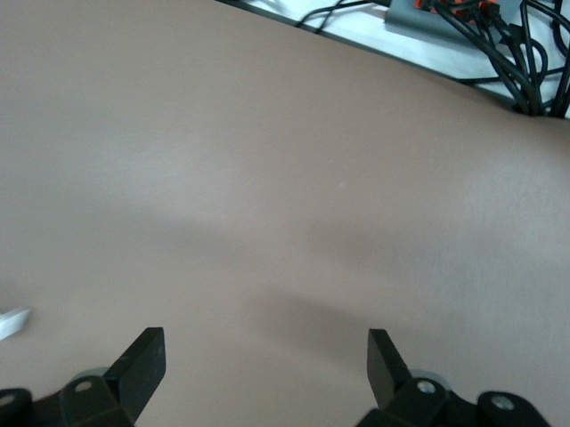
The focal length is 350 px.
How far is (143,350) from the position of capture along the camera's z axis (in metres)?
0.129

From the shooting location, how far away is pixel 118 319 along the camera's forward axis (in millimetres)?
303

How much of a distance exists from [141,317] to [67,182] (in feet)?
0.448

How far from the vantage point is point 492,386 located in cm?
29.1

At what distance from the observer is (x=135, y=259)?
0.302 meters

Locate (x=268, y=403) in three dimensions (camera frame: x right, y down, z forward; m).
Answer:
(-0.017, 0.161, 0.297)

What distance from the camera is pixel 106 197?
30.4 cm

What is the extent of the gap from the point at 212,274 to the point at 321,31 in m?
0.234

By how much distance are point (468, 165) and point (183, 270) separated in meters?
0.263

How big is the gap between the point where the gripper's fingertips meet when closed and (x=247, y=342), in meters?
0.144

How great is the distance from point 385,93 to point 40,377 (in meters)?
0.393

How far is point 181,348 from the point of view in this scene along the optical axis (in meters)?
0.300

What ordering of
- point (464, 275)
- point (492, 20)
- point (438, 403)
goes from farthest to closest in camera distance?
point (464, 275)
point (492, 20)
point (438, 403)

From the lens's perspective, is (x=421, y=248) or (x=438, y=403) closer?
(x=438, y=403)

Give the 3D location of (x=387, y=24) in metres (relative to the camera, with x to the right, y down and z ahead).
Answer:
(0.086, -0.167, 0.295)

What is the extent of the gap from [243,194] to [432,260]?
0.562 ft

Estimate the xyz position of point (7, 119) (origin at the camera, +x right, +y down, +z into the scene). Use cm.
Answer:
(-25.2, -8.8, 30.8)

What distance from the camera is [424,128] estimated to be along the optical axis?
0.968 feet

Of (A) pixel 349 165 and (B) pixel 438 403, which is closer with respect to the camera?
(B) pixel 438 403

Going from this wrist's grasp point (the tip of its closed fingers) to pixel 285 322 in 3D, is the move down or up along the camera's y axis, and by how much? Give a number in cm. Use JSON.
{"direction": "down", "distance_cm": 2.8}

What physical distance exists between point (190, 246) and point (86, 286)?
3.93 inches

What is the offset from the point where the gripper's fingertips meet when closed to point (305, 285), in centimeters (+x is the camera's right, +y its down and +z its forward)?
(2.6, -0.4, 13.3)

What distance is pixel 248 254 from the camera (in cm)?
29.9

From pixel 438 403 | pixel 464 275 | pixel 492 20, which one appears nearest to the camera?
pixel 438 403

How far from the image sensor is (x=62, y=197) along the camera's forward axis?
0.305m

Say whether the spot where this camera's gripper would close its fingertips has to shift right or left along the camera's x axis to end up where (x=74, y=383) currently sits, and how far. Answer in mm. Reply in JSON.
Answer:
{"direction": "left", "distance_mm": 55}
